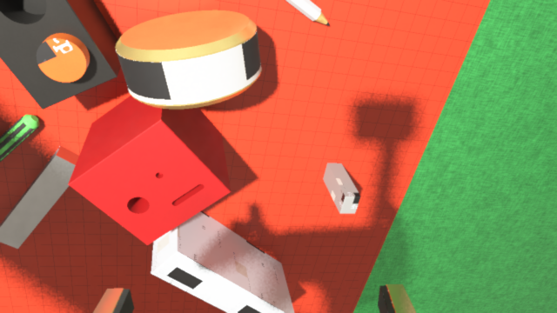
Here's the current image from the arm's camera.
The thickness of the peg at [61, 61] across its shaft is 1 inch.
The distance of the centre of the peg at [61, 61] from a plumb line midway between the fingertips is 4 inches.
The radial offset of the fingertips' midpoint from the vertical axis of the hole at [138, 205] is 3 inches.
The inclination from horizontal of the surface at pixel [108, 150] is 89 deg.
